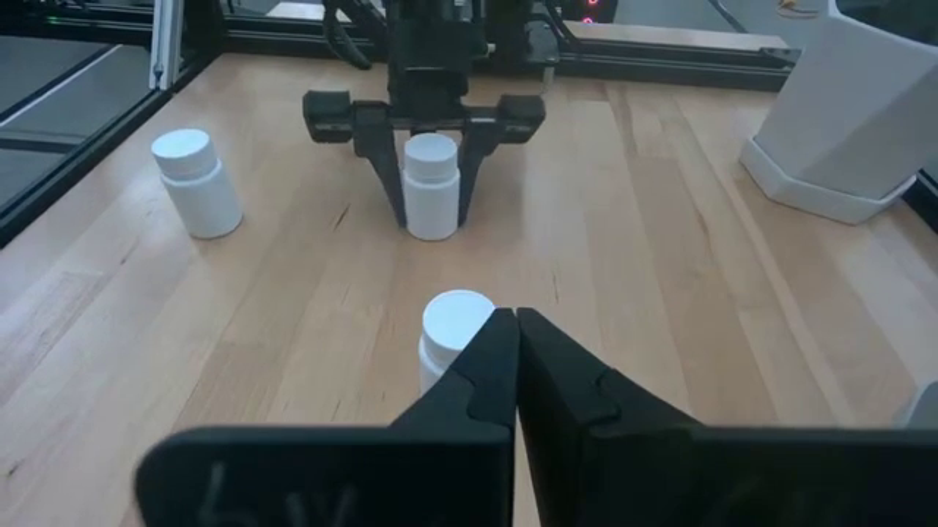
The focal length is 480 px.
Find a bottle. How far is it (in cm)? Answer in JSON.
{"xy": [431, 169], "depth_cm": 31.7}
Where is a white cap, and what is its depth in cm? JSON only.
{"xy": [183, 148], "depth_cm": 30.9}
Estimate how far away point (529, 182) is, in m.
0.415
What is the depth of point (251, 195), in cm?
38.9
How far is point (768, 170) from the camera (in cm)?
41.1
